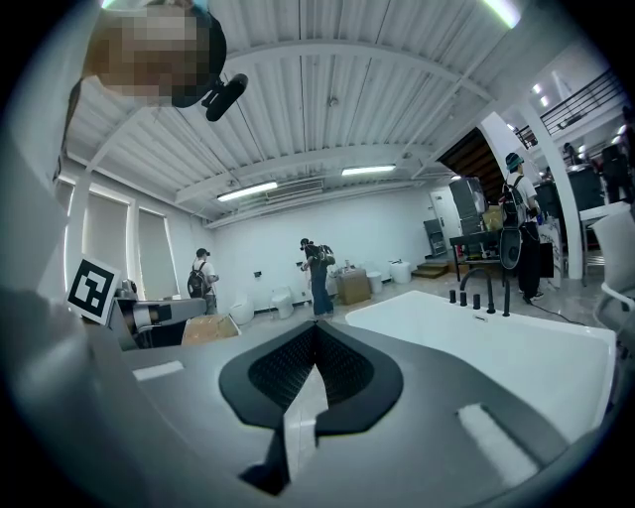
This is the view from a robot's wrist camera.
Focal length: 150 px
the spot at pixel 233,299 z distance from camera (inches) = 136.3
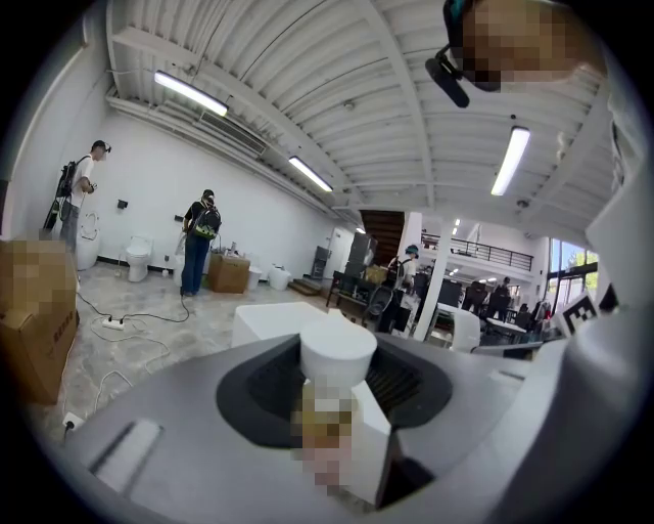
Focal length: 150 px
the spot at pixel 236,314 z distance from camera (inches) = 34.9
